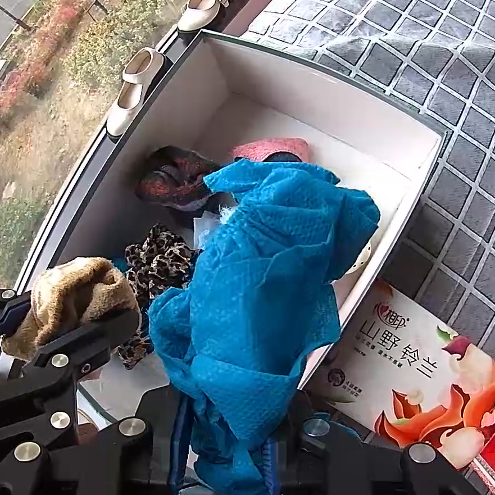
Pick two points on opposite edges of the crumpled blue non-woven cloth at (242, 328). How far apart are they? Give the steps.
Actual span ≈ 5.0 cm
Endpoints: (150, 308), (323, 346)
Span in the image = √((323 − 150)² + (346 − 308)²) = 177 px
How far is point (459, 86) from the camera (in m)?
0.26
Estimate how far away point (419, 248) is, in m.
0.26
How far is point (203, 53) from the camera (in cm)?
24.4
